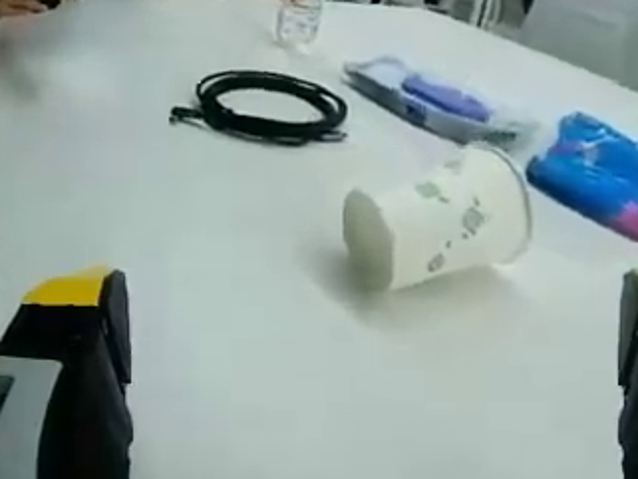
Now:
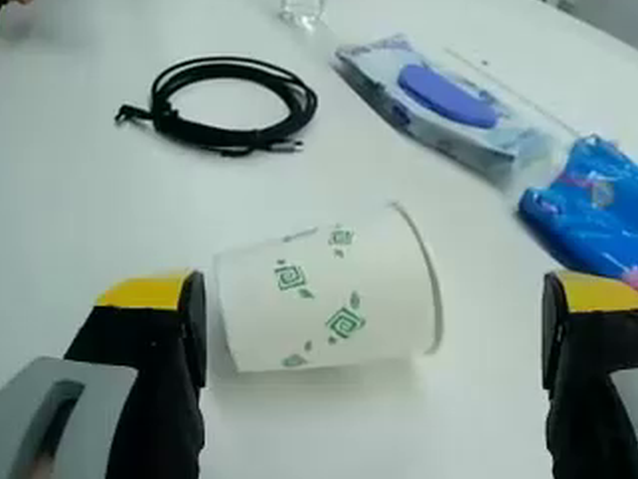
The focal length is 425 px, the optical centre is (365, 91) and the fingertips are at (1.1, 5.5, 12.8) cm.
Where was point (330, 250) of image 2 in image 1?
[451, 172]
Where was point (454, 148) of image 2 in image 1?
[466, 133]
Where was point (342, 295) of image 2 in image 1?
[468, 198]
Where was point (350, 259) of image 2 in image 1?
[467, 174]
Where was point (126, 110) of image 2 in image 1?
[178, 111]
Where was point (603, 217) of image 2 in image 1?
[595, 170]
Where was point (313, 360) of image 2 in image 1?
[448, 259]
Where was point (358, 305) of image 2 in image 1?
[480, 204]
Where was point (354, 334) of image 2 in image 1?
[479, 230]
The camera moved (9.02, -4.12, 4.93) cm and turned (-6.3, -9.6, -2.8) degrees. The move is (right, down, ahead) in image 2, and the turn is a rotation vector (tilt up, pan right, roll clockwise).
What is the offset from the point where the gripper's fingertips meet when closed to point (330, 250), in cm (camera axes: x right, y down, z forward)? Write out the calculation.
Match in image 1: (451, 172)
Lens distortion: small
With the camera's turn undone = (451, 172) rotated by (6.3, 9.6, 2.8) degrees = (523, 133)
Parallax in x = 523 - 330 = 193 px
Pixels from centre = 523 - 365 = 158 px
Depth = (focal length × move right - pixels from centre × move ahead) / parallax = (425 × 9.02 - 158 × 4.93) / 193 = (3833.5 - 778.94) / 193 = 3054.56 / 193 = 15.8 cm
Right of the camera ≈ -1.4 cm
Down from the camera ≈ 6.3 cm
From the fingertips = (right, down, depth) - fingertips = (-1.4, 6.3, 15.8) - (1.1, 5.5, 12.8) = (-2.5, 0.8, 3.0) cm
Between the fingers? no
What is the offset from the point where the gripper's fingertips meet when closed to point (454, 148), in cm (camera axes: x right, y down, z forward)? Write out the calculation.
Match in image 1: (466, 133)
Lens distortion: small
With the camera's turn undone = (466, 133) rotated by (6.3, 9.6, 2.8) degrees = (543, 94)
Parallax in x = 543 - 454 = 89 px
Pixels from centre = 543 - 365 = 178 px
Depth = (focal length × move right - pixels from centre × move ahead) / parallax = (425 × 9.02 - 178 × 4.93) / 89 = (3833.5 - 877.54) / 89 = 2955.96 / 89 = 33.2 cm
Right of the camera ≈ 7.1 cm
Down from the camera ≈ 4.5 cm
From the fingertips = (right, down, depth) - fingertips = (7.1, 4.5, 33.2) - (1.1, 5.5, 12.8) = (6.0, -1.0, 20.4) cm
Between the fingers? no
